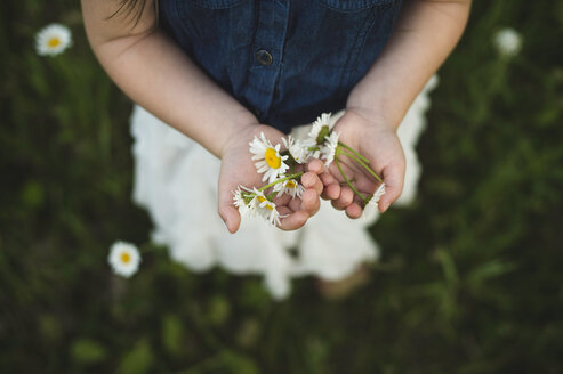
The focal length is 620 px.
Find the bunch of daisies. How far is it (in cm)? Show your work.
Position in the image: (288, 175)
Edge pixels: (233, 192), (356, 152)
Size in the image = √((356 - 233)² + (192 - 152)²) = 129 px
Actual size ≈ 9.5 cm
Depth = focal length × actual size / size in the image = 620 × 9.5 / 129 = 45.7 cm
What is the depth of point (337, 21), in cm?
46.5
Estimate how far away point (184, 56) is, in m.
0.523
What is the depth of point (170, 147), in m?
0.599
